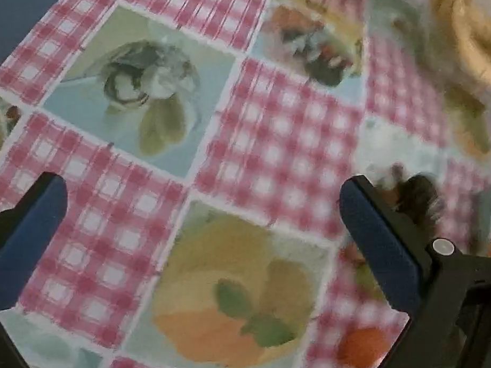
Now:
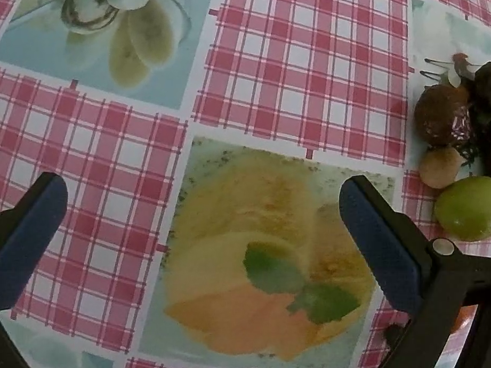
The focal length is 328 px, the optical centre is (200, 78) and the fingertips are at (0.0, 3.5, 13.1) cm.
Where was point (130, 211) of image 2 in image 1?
[138, 243]
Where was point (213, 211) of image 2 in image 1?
[197, 253]
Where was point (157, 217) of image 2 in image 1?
[157, 251]
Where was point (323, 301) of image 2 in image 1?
[267, 330]
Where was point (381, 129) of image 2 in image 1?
[325, 213]
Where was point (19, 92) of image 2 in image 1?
[63, 141]
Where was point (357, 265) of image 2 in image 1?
[294, 307]
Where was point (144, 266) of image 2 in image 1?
[142, 284]
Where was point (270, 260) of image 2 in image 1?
[232, 293]
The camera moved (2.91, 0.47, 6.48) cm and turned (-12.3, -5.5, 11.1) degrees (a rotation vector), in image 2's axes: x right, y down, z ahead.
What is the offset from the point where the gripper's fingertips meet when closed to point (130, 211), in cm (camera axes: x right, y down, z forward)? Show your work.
In image 1: (138, 243)
Lens distortion: noticeable, but triangulation still works here
Corrected for the turn = (138, 243) rotated by (12.3, 5.5, -11.1) degrees = (197, 166)
Disparity in x = 197 - 130 = 67 px
Pixels from centre = 197 - 200 = -3 px
Depth = (focal length × move right - pixels from centre × move ahead) / disparity = (328 × 2.91 - (-3) × 6.48) / 67 = (954.48 - (-19.44)) / 67 = 973.92 / 67 = 14.5 cm
Right of the camera ≈ -3.3 cm
Down from the camera ≈ 6.3 cm
From the fingertips = (right, down, depth) - fingertips = (-3.3, 6.3, 14.5) - (0.0, 3.5, 13.1) = (-3.3, 2.8, 1.4) cm
Between the fingers? no
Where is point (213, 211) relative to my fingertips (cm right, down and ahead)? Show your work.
In image 1: (197, 253)
Lens distortion: too large to triangulate
Depth by eye ≈ 14.2 cm
Right of the camera ≈ 0.6 cm
Down from the camera ≈ 6.1 cm
From the fingertips = (right, down, depth) - fingertips = (0.6, 6.1, 14.2) - (0.0, 3.5, 13.1) = (0.6, 2.6, 1.1) cm
Between the fingers? no
